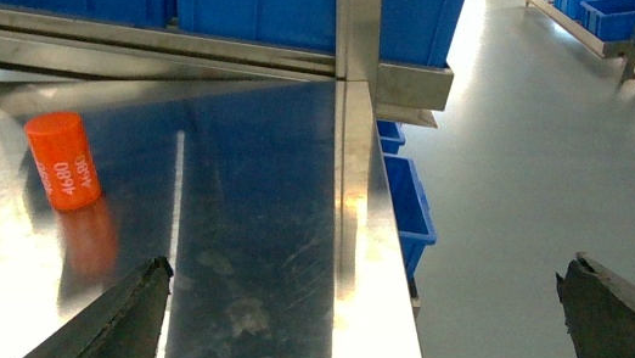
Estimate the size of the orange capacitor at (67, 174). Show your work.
Real size ≈ 9.3 cm
Opposite edges: (50, 113), (77, 209)
Size in pixels = √((77 - 50)² + (209 - 113)²) = 100 px
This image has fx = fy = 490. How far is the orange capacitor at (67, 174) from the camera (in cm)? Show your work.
Distance = focal length × real size / size in pixels = 490 × 9.3 / 100 = 45.6 cm
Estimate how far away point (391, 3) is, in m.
0.78
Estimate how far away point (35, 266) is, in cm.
40.0
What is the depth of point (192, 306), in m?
0.37
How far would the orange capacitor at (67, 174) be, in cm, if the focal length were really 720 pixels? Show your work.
Distance = focal length × real size / size in pixels = 720 × 9.3 / 100 = 67.0 cm
